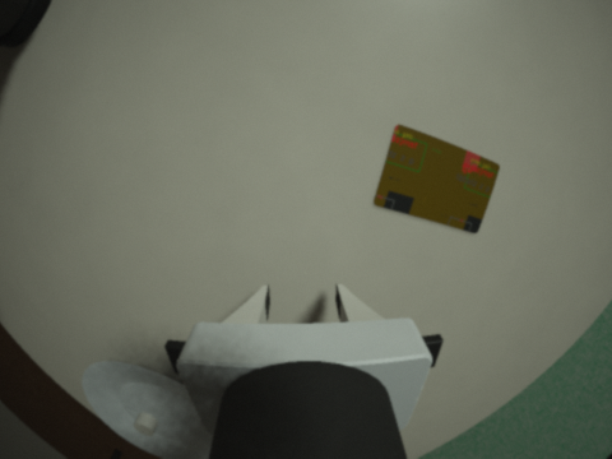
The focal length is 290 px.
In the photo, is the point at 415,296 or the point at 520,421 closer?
the point at 415,296

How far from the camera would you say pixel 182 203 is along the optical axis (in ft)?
0.591

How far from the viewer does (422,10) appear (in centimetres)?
14.0

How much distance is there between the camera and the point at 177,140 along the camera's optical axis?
0.167 m

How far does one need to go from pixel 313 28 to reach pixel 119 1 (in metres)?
0.144

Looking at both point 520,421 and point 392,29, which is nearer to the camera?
point 392,29

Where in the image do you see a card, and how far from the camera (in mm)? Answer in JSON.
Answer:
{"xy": [435, 180], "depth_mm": 176}

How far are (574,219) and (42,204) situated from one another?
1.549 ft

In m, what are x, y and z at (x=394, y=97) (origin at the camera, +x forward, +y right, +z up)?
(0.160, 0.054, 0.081)

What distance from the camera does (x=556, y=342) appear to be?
0.772 ft

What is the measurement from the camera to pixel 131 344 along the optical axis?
0.221 m

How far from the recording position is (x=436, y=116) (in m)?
0.163

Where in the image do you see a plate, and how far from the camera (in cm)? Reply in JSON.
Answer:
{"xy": [139, 395], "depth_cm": 24.1}

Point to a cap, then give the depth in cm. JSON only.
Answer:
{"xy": [145, 423], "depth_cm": 23.8}

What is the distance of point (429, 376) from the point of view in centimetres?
23.5

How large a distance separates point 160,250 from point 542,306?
0.346 metres

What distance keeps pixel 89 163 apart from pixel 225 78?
11.8 cm

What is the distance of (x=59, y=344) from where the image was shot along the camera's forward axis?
8.97 inches

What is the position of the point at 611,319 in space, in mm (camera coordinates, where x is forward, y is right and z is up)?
(378, 699, -207)
